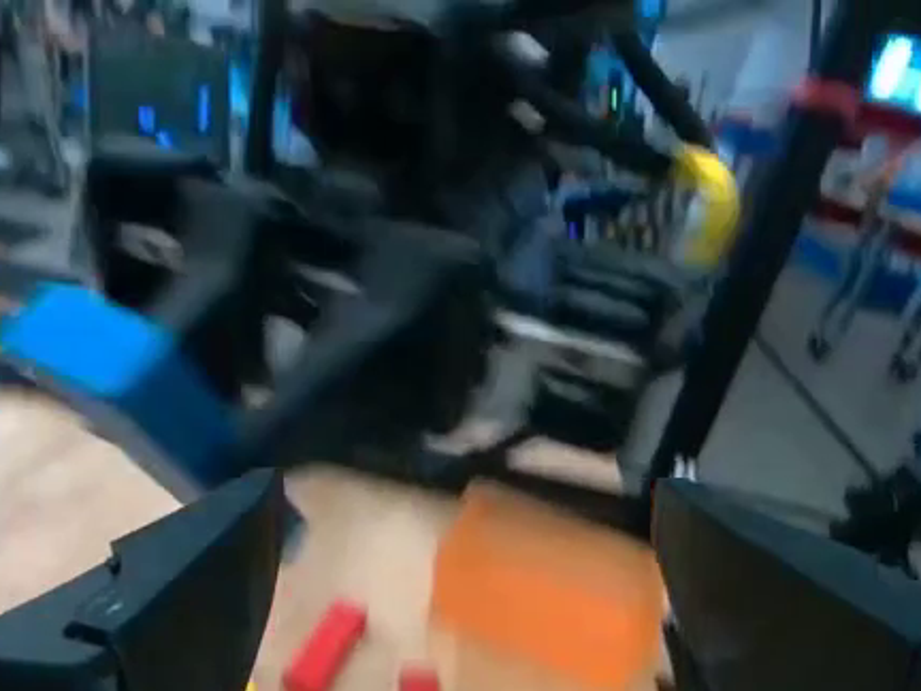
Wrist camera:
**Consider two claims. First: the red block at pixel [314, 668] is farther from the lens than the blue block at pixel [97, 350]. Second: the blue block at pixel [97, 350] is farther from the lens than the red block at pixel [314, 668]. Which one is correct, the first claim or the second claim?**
the first claim

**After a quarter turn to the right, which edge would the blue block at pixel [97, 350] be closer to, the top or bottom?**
top

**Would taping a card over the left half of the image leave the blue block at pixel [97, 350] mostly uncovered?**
no

